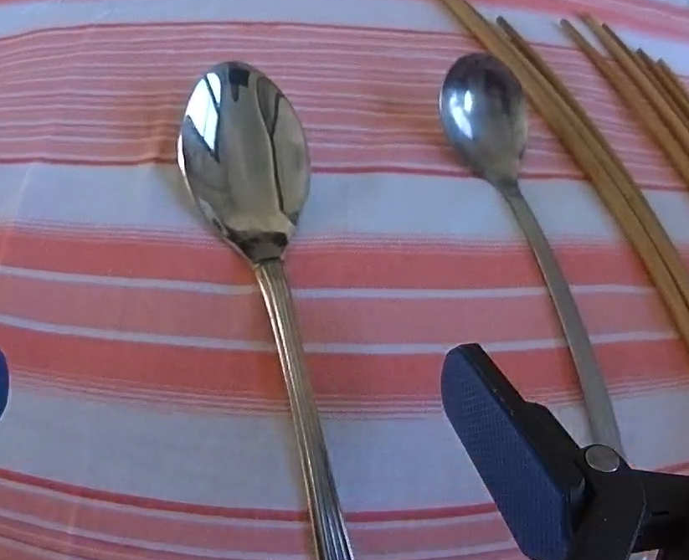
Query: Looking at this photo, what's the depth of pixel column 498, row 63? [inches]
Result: 7
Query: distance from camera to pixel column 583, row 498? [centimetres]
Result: 7
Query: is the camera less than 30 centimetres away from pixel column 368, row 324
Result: yes
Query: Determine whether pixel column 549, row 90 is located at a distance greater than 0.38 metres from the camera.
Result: no
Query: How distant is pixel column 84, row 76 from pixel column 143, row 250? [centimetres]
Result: 9
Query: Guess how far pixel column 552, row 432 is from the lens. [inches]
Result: 3
